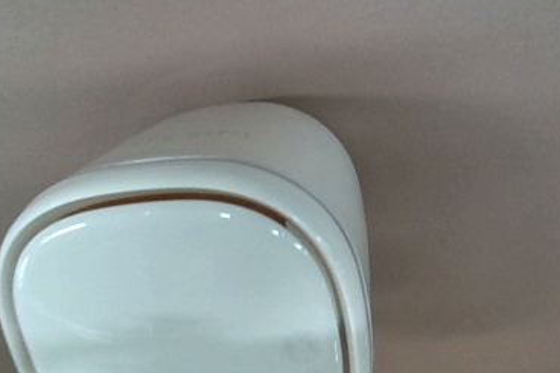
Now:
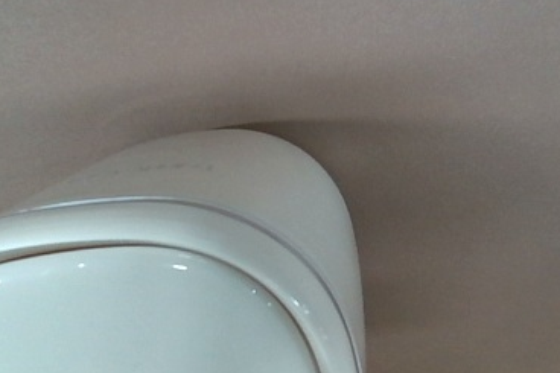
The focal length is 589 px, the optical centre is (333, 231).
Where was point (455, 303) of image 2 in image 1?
[448, 254]
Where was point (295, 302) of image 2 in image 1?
[321, 236]
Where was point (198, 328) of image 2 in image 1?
[246, 255]
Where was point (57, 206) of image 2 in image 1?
[135, 161]
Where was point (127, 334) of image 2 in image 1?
[191, 260]
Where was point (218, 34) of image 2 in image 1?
[246, 19]
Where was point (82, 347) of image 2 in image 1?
[157, 270]
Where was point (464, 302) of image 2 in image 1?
[456, 253]
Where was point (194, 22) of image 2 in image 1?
[226, 8]
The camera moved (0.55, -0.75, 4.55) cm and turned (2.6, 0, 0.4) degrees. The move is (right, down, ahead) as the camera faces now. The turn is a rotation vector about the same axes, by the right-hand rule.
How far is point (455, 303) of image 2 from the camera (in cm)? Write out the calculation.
Match in image 1: (448, 254)
Lens distortion: small
Corrected for the turn = (448, 254) rotated by (-2.6, 0, -0.4) degrees = (449, 280)
Disparity in y = 280 - 303 = -23 px
Pixels from centre = 280 - 231 = 49 px
Depth = (focal length * move down - pixels from centre * move ahead) / disparity = (589 * (-0.75) - 49 * 4.55) / (-23) = (-441.75 - 222.95) / (-23) = -664.7 / (-23) = 28.9 cm
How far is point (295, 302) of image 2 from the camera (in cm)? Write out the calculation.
Match in image 1: (321, 236)
Lens distortion: small
Corrected for the turn = (321, 236) rotated by (-2.6, 0, -0.4) degrees = (321, 263)
Disparity in y = 263 - 302 = -39 px
Pixels from centre = 263 - 231 = 32 px
Depth = (focal length * move down - pixels from centre * move ahead) / disparity = (589 * (-0.75) - 32 * 4.55) / (-39) = (-441.75 - 145.6) / (-39) = -587.35 / (-39) = 15.1 cm
